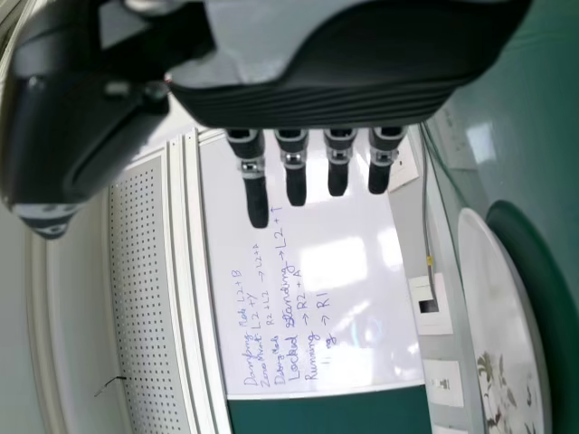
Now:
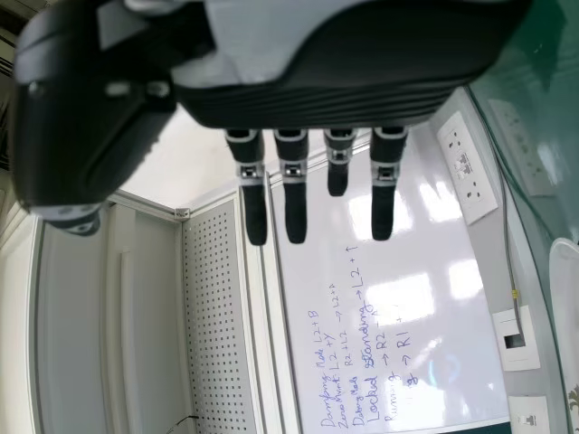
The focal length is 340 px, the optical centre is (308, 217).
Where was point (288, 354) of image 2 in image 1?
[211, 314]
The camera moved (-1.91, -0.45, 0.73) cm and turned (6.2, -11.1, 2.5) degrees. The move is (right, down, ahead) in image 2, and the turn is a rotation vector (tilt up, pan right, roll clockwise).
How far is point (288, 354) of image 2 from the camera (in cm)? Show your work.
Match in image 1: (211, 314)
Lens distortion: too large to triangulate
Depth ≈ 80.5 cm
